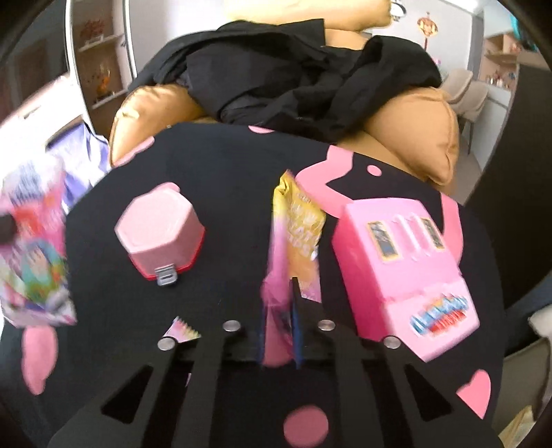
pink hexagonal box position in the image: [160, 237]
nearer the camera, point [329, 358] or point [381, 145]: Point [329, 358]
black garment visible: 1
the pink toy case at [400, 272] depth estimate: 10.1 centimeters
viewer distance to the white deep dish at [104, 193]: Not in the image
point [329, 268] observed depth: 15.6 centimeters
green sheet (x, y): Not visible
